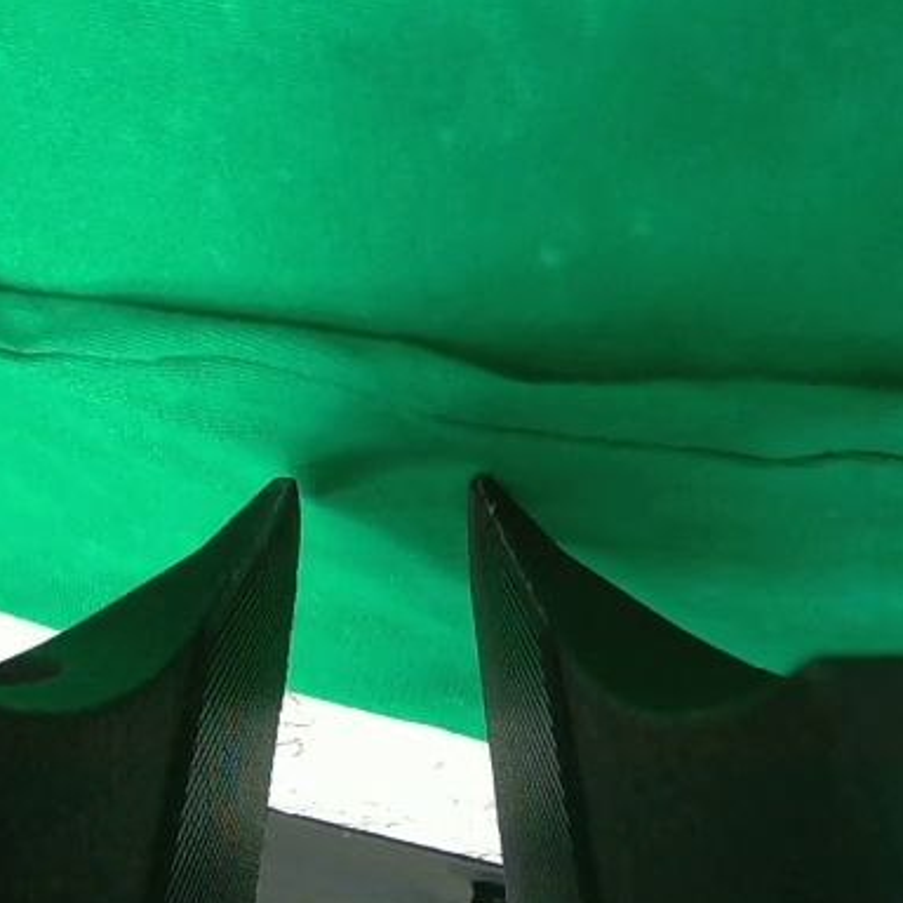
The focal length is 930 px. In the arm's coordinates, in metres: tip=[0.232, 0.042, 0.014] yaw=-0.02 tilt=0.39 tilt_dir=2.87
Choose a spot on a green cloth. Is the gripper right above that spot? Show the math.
Green cloth: at (121, 165)
Going straight down, the gripper lands at: (392, 476)
Gap right in the image ≈ -0.041 m
Gap up in the image ≈ 0.049 m
Image right, in the arm's axes = (cos(yaw), sin(yaw)) = (cos(-0.02), sin(-0.02)) = (1.000, -0.020)
Image up, in the arm's axes = (-sin(yaw), cos(yaw)) = (0.020, 1.000)
Move = gap right × image right + gap up × image up = -0.041 × (1.000, -0.020) + 0.049 × (0.020, 1.000) = (-0.040, 0.050) m
Goal = tip + move = (0.232, 0.042) + (-0.040, 0.050) = (0.192, 0.092) m
Length of the move = √((-0.040)² + 0.050²) = 0.064 m
Lined up (within 0.02 m)? 0.064 ≥ 0.02, so no
